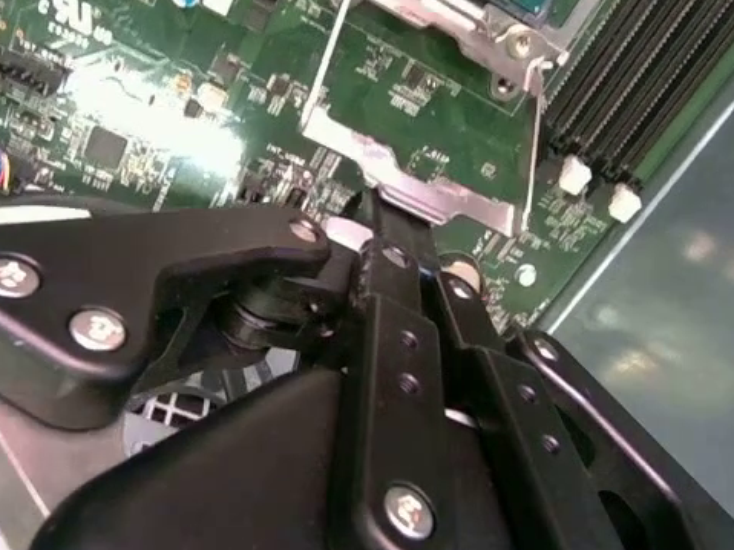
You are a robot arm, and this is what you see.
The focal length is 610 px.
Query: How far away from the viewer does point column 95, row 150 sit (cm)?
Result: 18.4 centimeters
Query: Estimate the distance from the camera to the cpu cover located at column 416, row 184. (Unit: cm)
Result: 16.0 centimeters
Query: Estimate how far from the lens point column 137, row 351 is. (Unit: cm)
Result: 6.9 centimeters
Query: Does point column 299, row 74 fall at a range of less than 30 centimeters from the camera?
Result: yes
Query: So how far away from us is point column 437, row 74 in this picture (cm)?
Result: 18.2 centimeters
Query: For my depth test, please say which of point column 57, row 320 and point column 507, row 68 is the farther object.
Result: point column 507, row 68
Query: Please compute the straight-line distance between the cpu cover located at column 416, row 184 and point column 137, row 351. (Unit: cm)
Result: 10.4 centimeters
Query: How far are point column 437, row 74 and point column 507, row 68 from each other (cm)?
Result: 2.1 centimeters
